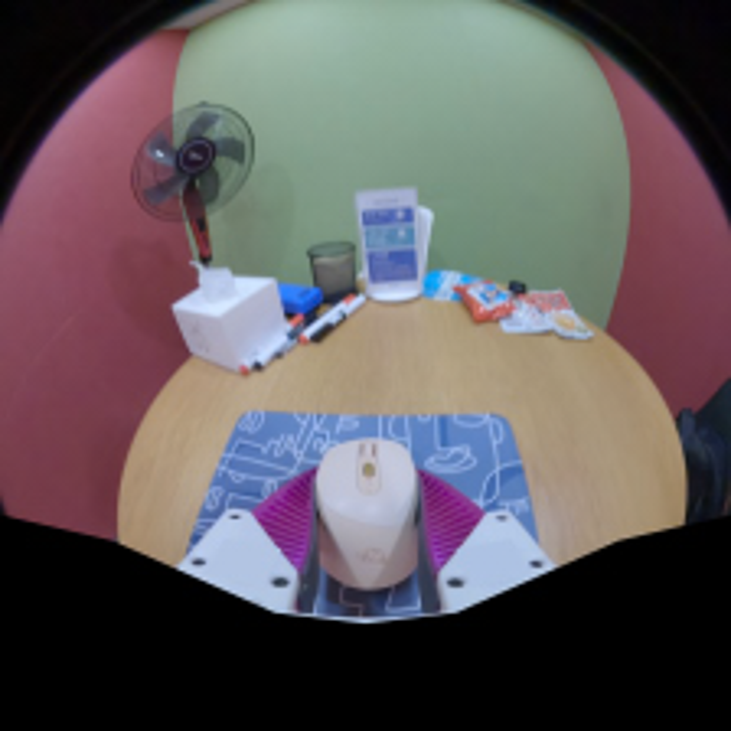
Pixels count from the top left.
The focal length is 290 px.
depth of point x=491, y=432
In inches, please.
Around 10.5 in
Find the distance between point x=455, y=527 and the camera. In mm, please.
Around 89 mm
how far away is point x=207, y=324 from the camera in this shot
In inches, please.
Around 13.5 in
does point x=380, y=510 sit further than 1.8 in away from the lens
Yes
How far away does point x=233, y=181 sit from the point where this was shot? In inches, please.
Around 29.2 in
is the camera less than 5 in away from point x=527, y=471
No
